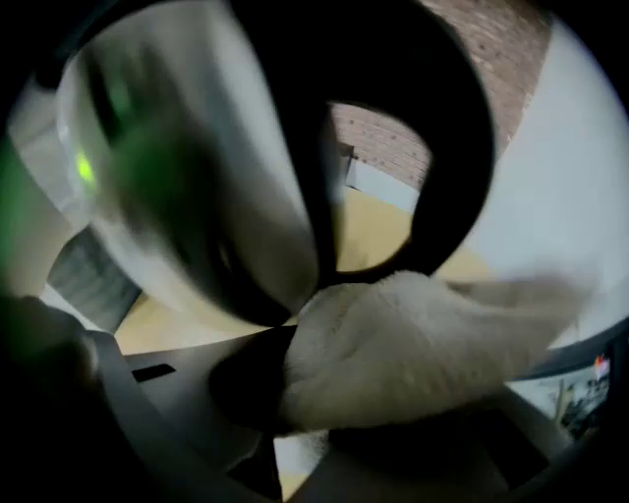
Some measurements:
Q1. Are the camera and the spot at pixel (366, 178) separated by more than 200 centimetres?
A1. No.

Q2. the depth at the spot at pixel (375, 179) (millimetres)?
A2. About 1342 millimetres.

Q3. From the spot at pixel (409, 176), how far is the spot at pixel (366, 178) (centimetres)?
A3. About 42.6 centimetres.

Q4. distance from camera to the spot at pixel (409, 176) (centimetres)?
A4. About 112.3 centimetres.

